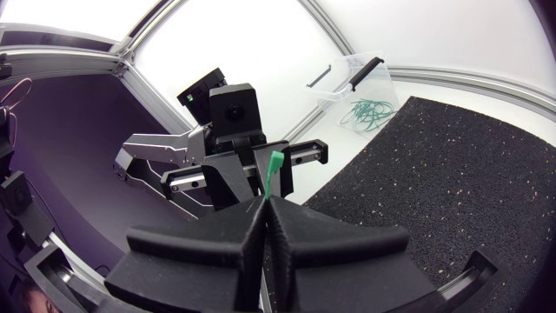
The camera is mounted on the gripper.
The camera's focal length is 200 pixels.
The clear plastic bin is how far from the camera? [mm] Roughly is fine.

518 millimetres.

